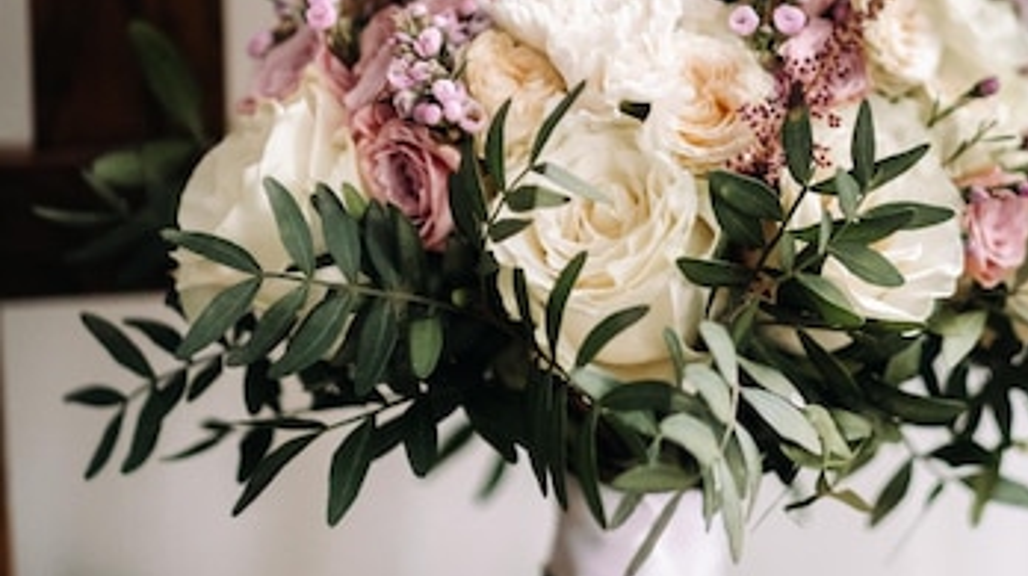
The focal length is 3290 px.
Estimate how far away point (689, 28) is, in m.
0.945
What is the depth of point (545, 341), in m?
0.909
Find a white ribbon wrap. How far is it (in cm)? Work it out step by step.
Pixel: (660, 574)
Edges: (553, 547), (731, 568)
Apparent span = sqrt((731 - 553)**2 + (568 - 547)**2) = 179 px
True span ~ 5.5 cm
Distance = focal length * true span / apparent span = 3290 * 5.5 / 179 = 101.1 cm
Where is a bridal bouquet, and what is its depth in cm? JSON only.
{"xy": [642, 252], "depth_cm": 90.8}
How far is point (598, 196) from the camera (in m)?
0.909
